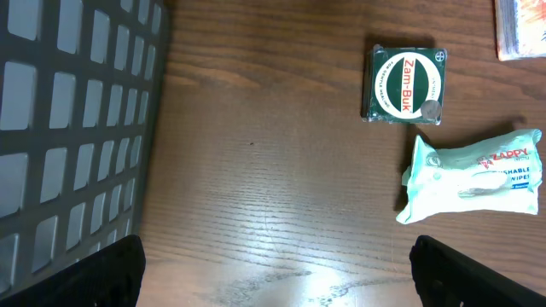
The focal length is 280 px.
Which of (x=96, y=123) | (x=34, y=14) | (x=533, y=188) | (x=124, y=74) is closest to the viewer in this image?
(x=34, y=14)

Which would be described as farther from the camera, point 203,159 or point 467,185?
point 203,159

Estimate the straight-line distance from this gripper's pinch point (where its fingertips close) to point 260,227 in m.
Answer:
0.189

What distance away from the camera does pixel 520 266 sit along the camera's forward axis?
268 millimetres

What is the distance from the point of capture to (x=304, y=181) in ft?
0.893

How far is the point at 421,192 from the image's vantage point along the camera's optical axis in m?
0.235

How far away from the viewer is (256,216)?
0.915ft

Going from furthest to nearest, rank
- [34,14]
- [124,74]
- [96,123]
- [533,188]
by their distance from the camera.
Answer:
[533,188], [124,74], [96,123], [34,14]

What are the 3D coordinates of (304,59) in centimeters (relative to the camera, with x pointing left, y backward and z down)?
(-2.8, -26.0, -8.9)

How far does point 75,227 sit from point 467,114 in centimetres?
32.2

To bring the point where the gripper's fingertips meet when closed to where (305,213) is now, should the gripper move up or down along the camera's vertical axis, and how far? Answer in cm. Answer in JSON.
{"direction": "down", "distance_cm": 2.5}

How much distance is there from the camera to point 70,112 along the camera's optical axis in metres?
0.140

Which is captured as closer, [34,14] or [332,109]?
[34,14]

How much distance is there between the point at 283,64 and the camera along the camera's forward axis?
261mm

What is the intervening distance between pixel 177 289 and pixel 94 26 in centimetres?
25.8

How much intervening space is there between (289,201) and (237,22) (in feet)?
0.587

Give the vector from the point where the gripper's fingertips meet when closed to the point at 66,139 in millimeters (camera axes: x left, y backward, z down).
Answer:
(106, -45, -41)

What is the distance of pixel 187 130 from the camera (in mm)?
274

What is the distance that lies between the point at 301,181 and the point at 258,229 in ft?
0.216

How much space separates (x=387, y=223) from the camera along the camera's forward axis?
0.891ft

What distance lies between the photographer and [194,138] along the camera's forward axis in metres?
0.274

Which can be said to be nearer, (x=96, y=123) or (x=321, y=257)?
(x=96, y=123)

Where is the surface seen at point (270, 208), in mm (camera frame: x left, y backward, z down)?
(5, -277, 54)

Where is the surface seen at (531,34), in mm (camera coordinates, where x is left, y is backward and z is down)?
(-206, -220, -96)

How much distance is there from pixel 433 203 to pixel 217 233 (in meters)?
0.205

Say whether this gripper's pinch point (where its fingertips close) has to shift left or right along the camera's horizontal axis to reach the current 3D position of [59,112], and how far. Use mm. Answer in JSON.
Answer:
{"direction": "left", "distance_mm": 103}

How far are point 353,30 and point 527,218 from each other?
0.246 metres
